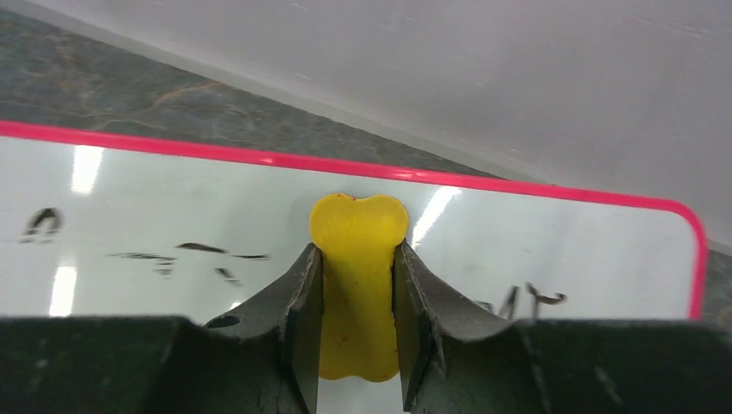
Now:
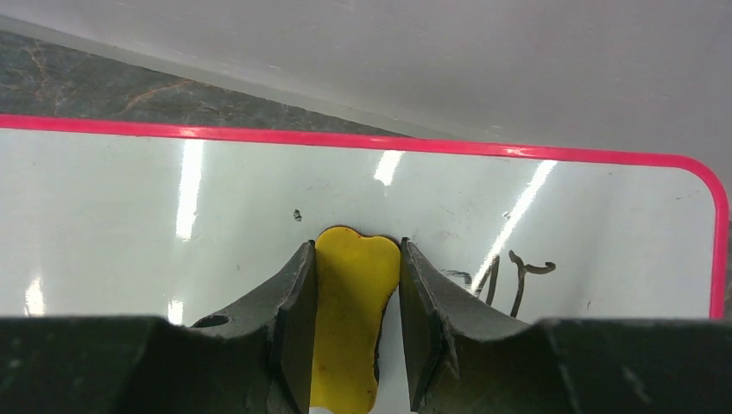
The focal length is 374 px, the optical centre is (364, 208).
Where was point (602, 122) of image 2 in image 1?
[613, 154]
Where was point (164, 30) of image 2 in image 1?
[196, 31]
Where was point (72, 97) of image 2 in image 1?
[99, 90]
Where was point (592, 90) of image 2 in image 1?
[608, 124]
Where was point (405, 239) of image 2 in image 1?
moved
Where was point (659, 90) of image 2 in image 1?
[669, 130]
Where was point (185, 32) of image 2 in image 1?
[218, 35]
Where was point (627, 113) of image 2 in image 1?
[638, 147]
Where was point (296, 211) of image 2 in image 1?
hidden
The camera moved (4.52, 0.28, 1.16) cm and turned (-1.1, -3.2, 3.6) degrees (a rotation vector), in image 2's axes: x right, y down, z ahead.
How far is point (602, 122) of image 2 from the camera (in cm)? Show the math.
Match in image 1: (613, 154)
Lens distortion: small
Without the rotation = (613, 154) rotated by (1.1, 3.2, -3.6) degrees = (641, 127)
Shift in x = 641 - 602 = 39 px
Pixels from centre = 641 - 364 = 277 px
Depth = (focal length × move right - pixels from centre × move ahead) / shift = (374 × 4.52 - 277 × 1.16) / 39 = (1690.48 - 321.32) / 39 = 1369.16 / 39 = 35.1 cm
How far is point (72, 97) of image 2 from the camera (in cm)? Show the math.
Match in image 1: (99, 90)
Lens distortion: small
Without the rotation = (99, 90) rotated by (1.1, 3.2, -3.6) degrees = (121, 102)
Shift in x = 121 - 72 = 49 px
Pixels from centre = 121 - 364 = -243 px
Depth = (focal length × move right - pixels from centre × move ahead) / shift = (374 × 4.52 - (-243) × 1.16) / 49 = (1690.48 - (-281.88)) / 49 = 1972.36 / 49 = 40.3 cm
